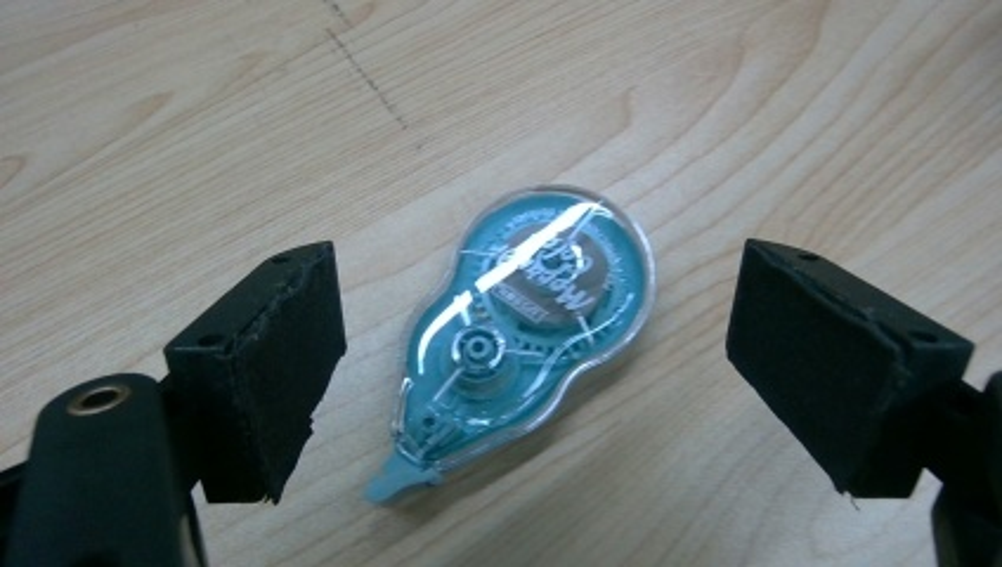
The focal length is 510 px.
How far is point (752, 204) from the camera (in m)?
0.149
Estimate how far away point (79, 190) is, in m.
0.164
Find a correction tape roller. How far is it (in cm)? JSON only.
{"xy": [528, 324], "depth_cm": 12.2}
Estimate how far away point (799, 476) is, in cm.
11.5
